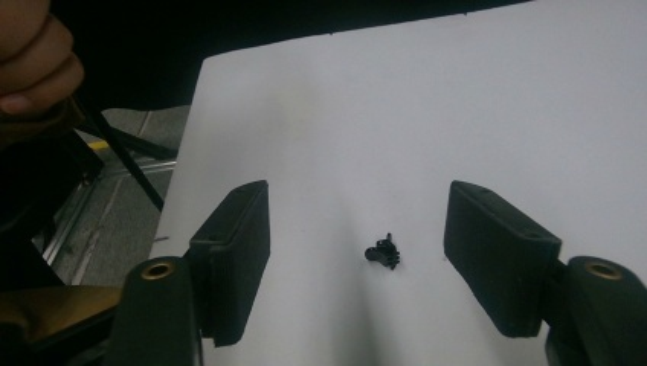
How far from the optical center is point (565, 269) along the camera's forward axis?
0.066 m

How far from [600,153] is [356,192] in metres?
0.142

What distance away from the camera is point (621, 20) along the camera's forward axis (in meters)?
0.277

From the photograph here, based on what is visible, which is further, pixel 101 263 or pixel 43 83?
pixel 101 263

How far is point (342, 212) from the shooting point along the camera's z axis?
0.184 meters

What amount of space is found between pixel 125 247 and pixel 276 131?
1.104 meters

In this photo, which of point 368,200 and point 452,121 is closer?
point 368,200

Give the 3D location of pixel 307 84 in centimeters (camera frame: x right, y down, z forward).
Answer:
(-1.3, -8.1, 27.3)

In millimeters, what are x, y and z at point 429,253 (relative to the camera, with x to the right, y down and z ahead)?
(52, 35, 162)

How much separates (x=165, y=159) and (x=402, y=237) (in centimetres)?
134.4

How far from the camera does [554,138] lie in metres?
0.201

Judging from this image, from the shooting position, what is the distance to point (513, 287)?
0.236ft

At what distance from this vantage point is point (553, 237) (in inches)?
2.71

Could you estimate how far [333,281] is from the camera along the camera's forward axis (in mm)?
158

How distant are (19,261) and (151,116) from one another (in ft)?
4.805

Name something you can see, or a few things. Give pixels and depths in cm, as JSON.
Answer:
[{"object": "white worktop", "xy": [382, 115], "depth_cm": 23.6}]

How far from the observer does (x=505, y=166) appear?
0.191m

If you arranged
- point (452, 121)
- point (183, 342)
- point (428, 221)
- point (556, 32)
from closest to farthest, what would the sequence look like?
point (183, 342)
point (428, 221)
point (452, 121)
point (556, 32)
